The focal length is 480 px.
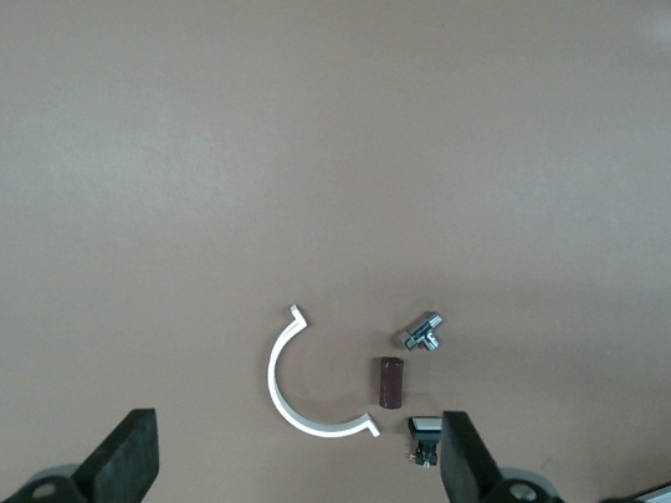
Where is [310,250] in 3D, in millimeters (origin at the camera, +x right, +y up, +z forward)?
(-33, 1, 618)

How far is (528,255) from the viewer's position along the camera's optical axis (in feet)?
2.097

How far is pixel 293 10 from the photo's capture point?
0.596 meters

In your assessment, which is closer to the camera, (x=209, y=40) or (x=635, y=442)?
(x=209, y=40)

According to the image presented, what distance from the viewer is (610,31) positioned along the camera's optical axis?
24.65 inches

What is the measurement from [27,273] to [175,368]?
21.9 cm

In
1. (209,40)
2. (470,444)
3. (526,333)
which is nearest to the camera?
(470,444)

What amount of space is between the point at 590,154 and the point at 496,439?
0.401 m

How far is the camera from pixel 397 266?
62.7 cm

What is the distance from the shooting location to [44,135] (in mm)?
585

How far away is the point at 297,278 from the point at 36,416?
1.248 feet

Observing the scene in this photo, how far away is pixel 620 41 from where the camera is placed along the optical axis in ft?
2.060

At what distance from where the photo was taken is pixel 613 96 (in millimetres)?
633

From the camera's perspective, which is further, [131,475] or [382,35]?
[382,35]

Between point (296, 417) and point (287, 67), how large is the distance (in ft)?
1.460

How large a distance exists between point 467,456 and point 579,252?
1.970 ft

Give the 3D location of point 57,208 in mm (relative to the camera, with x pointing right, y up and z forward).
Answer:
(-346, 54, 592)

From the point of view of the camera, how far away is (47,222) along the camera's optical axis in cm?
59.2

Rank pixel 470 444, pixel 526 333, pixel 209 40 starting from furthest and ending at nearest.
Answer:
pixel 526 333
pixel 209 40
pixel 470 444

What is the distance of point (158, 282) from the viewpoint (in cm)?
60.7

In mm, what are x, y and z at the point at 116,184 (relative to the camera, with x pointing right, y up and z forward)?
(-274, 83, 595)

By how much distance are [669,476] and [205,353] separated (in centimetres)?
66.7
